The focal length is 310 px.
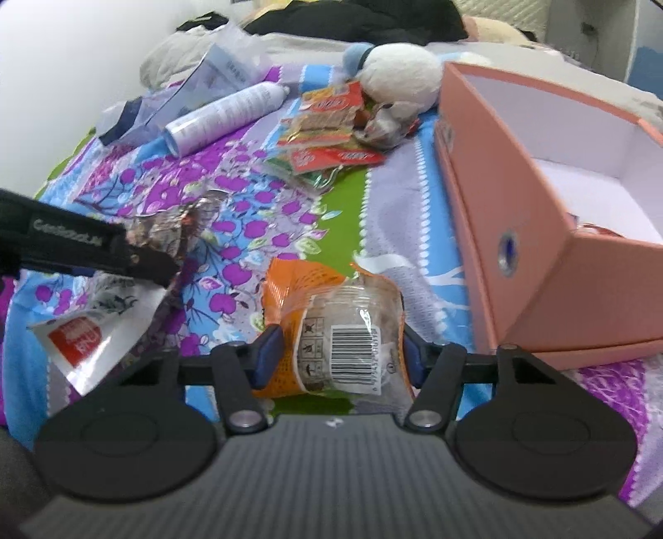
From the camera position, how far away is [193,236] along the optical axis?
19.4cm

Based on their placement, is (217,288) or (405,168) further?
(405,168)

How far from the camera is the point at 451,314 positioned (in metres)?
0.207

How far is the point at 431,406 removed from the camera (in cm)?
6.1

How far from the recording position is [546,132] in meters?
0.324

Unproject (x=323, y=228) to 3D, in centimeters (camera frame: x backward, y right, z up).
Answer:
(-27.2, -1.3, 2.5)

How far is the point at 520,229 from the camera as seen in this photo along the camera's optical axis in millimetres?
135

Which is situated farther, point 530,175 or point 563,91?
point 563,91

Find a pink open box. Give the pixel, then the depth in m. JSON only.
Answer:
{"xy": [539, 232], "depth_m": 0.115}

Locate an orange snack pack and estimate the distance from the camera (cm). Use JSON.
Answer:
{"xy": [332, 319], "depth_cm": 12.6}

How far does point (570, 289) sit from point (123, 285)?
234 millimetres

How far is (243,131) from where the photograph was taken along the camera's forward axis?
0.434 m

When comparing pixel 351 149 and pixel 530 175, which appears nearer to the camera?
pixel 530 175

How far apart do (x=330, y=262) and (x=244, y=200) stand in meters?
0.133

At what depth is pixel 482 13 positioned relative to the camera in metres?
1.245

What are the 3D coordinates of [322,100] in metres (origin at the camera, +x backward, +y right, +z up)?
(-0.415, -0.022, 0.231)

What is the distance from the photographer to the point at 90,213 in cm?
28.8

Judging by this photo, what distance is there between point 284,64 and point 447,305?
56.4 cm

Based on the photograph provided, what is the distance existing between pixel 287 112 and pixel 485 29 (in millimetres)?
973
